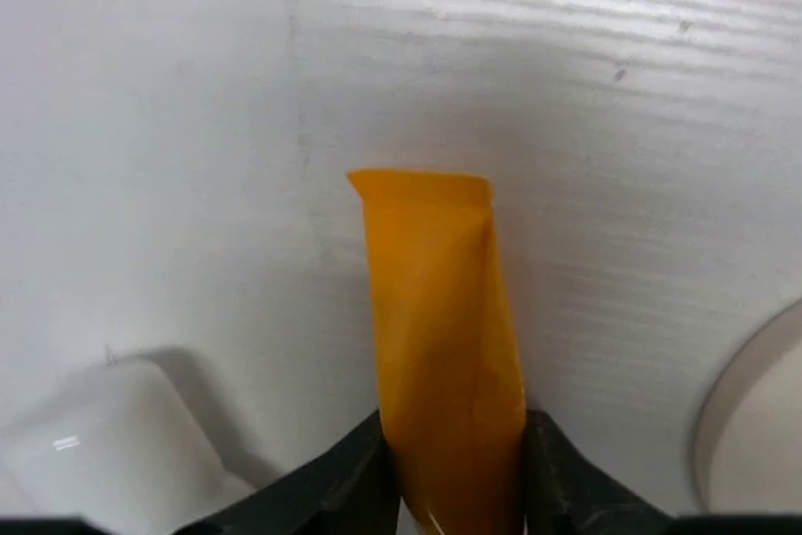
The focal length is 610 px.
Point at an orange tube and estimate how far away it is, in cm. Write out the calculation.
Position in the image: (445, 346)
Edge pixels: (378, 386), (518, 367)
Apparent size = sqrt((518 - 378)^2 + (386 - 367)^2) = 141 px
Actual size: about 2.8 cm
Distance from the camera = focal length * actual size / apparent size = 610 * 2.8 / 141 = 12.1 cm
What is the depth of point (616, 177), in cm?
12.5
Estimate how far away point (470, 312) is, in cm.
11.4
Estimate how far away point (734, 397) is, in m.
0.135
